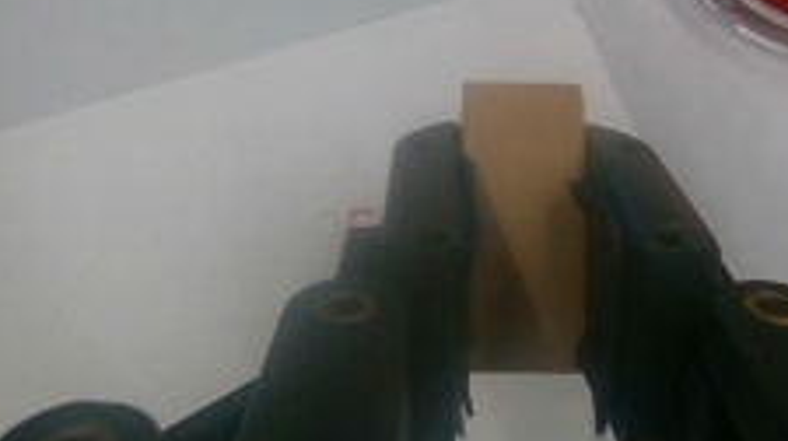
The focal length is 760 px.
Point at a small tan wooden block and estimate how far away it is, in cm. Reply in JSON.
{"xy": [520, 117], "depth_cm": 9.7}
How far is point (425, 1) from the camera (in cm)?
17.4
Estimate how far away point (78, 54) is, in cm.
16.2
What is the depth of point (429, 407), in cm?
7.7
